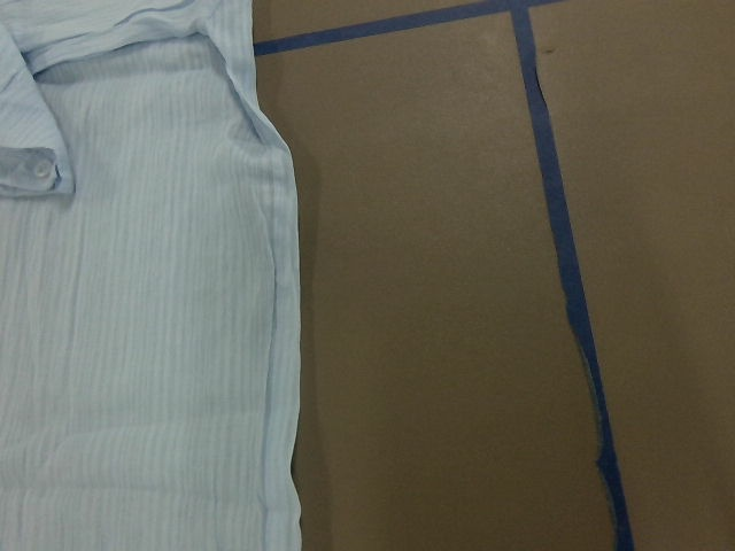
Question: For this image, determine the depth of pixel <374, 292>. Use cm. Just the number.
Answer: 27.4

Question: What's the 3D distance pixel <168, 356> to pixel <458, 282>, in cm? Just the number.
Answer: 15.6

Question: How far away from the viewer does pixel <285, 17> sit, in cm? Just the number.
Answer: 33.6

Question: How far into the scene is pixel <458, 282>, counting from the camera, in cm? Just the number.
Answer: 26.8

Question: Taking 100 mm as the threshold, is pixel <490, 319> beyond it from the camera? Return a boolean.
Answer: true

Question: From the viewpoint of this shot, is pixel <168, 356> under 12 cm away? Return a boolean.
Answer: false

